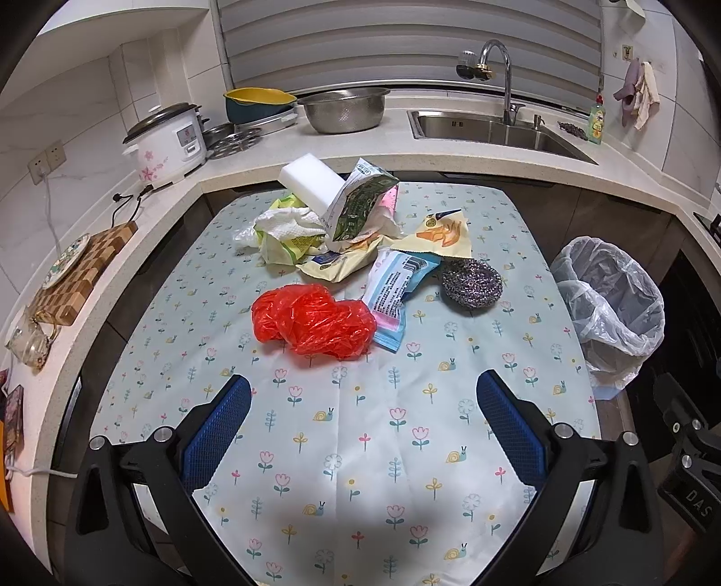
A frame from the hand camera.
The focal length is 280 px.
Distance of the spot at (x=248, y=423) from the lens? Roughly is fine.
It's about 10 in away.
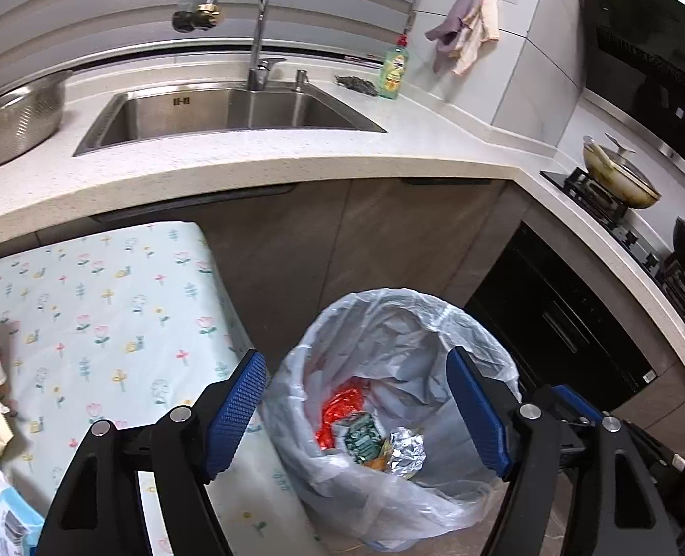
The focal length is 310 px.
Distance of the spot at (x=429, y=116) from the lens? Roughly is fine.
It's about 31 in away.
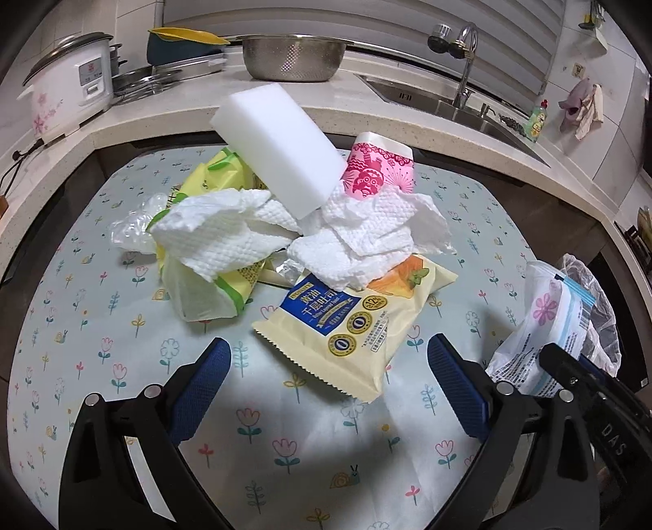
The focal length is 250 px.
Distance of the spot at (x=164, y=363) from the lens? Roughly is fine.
It's about 6 in away.
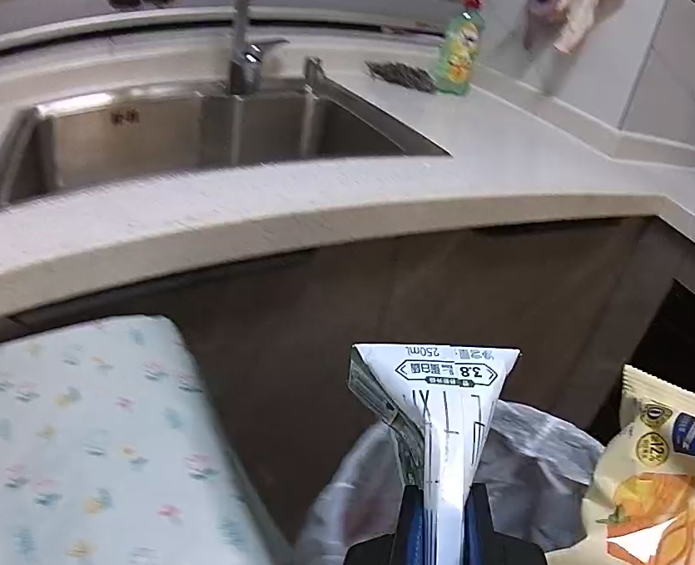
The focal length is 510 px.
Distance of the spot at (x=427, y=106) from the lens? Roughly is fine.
It's about 34 in away.
